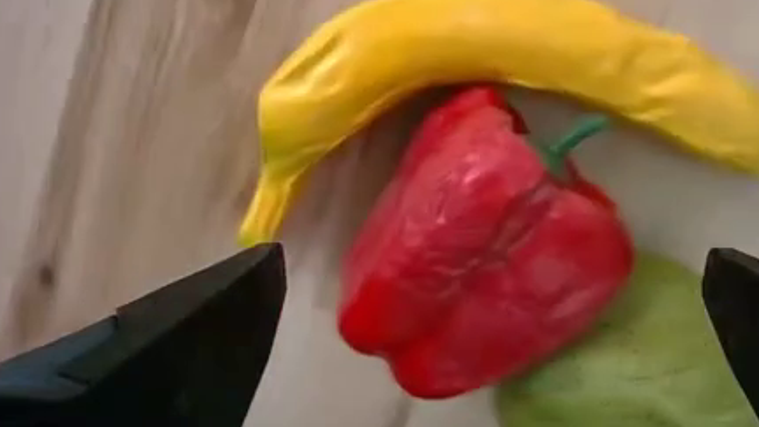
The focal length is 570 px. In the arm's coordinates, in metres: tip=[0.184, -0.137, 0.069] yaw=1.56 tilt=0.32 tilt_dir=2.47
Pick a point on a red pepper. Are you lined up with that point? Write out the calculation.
Red pepper: at (478, 259)
Going straight down, the gripper lands at: (466, 234)
Offset right in the image ≈ 0.003 m
Offset up in the image ≈ -0.007 m
Image right, in the arm's axes = (cos(yaw), sin(yaw)) = (cos(1.56), sin(1.56)) = (0.011, 1.000)
Image up, in the arm's axes = (-sin(yaw), cos(yaw)) = (-1.000, 0.011)
Move = offset right × image right + offset up × image up = 0.003 × (0.011, 1.000) + (-0.007) × (-1.000, 0.011) = (0.007, 0.003) m
Goal = tip + move = (0.184, -0.137) + (0.007, 0.003) = (0.191, -0.134) m
Length of the move = √(0.007² + 0.003²) = 0.008 m
Lined up (within 0.02 m)? 0.008 < 0.02, so yes
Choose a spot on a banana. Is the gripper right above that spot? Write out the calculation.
Banana: at (524, 55)
Going straight down, the gripper lands at: (466, 234)
Offset right in the image ≈ 0.020 m
Offset up in the image ≈ 0.047 m
Image right, in the arm's axes = (cos(yaw), sin(yaw)) = (cos(1.56), sin(1.56)) = (0.011, 1.000)
Image up, in the arm's axes = (-sin(yaw), cos(yaw)) = (-1.000, 0.011)
Move = offset right × image right + offset up × image up = 0.020 × (0.011, 1.000) + 0.047 × (-1.000, 0.011) = (-0.047, 0.021) m
Goal = tip + move = (0.184, -0.137) + (-0.047, 0.021) = (0.137, -0.116) m
Length of the move = √((-0.047)² + 0.021²) = 0.051 m
Lined up (within 0.02 m)? 0.051 ≥ 0.02, so no
